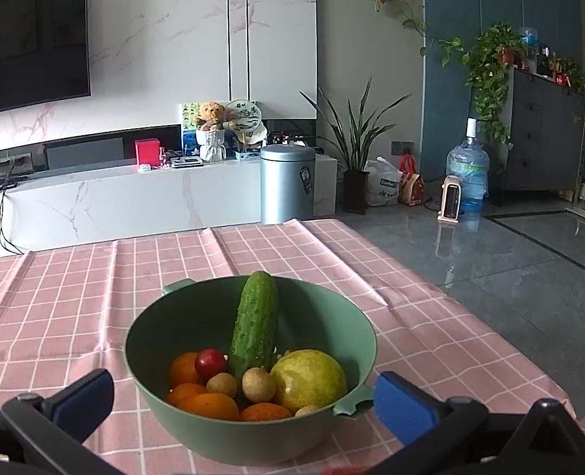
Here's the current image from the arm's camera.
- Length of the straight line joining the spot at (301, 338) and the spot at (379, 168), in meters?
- about 2.055 meters
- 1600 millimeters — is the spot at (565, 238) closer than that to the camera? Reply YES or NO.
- NO
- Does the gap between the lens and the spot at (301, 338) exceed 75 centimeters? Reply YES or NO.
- NO
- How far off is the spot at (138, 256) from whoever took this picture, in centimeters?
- about 63.1 centimeters
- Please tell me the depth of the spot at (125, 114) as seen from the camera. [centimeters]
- about 184.7 centimeters
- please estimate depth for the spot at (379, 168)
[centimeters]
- about 231.5 centimeters
